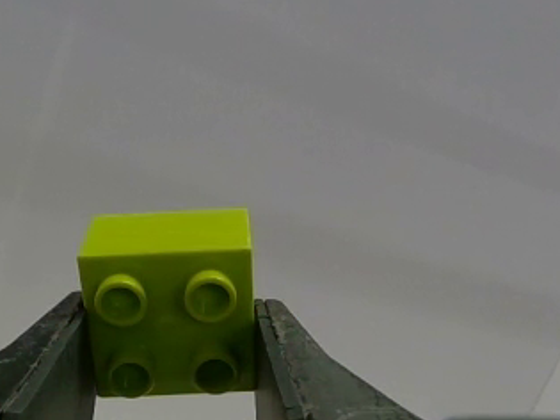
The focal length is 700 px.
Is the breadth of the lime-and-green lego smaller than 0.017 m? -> Nope.
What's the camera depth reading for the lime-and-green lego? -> 0.125 m.
